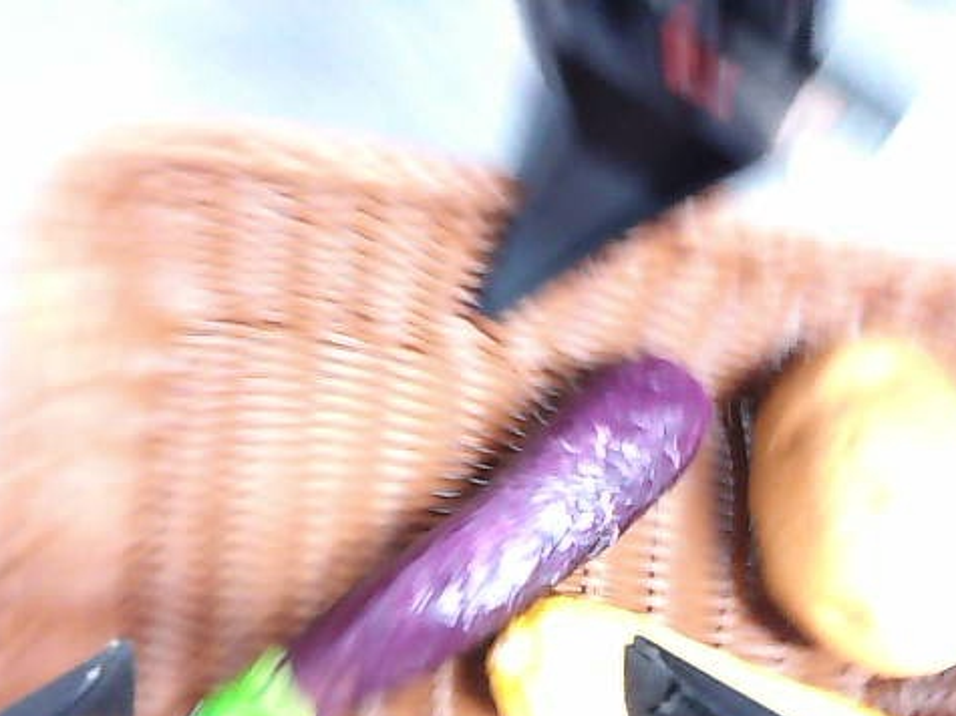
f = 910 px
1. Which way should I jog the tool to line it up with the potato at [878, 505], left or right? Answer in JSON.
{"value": "right"}
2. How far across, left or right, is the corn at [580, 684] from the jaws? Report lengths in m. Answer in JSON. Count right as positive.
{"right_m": 0.052}
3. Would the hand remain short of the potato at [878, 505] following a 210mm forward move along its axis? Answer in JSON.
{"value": false}
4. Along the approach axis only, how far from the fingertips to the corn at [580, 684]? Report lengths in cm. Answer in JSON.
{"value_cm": 8.9}
